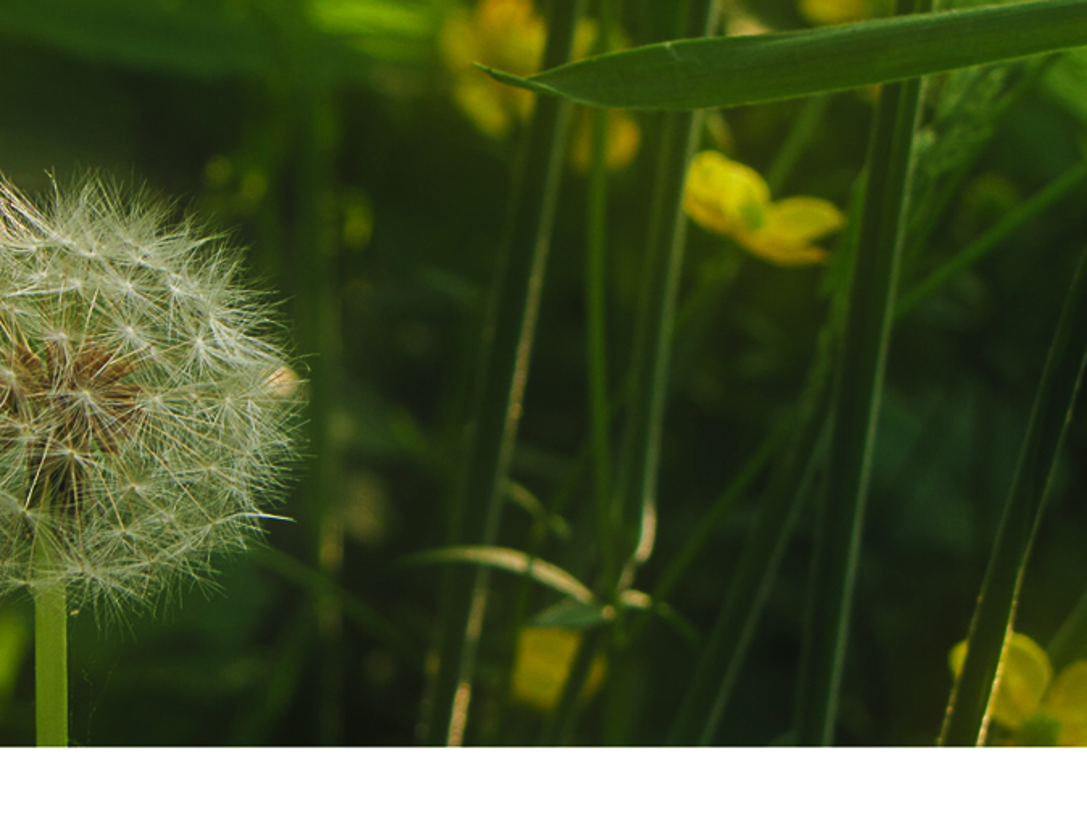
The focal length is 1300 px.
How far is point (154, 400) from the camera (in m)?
0.14
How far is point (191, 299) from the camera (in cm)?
14.7
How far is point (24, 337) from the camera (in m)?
0.13
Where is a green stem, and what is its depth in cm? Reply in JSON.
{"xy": [866, 326], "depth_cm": 14.7}
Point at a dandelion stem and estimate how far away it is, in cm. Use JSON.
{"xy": [49, 655], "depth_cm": 12.9}
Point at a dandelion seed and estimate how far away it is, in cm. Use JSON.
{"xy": [68, 400], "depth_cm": 13.0}
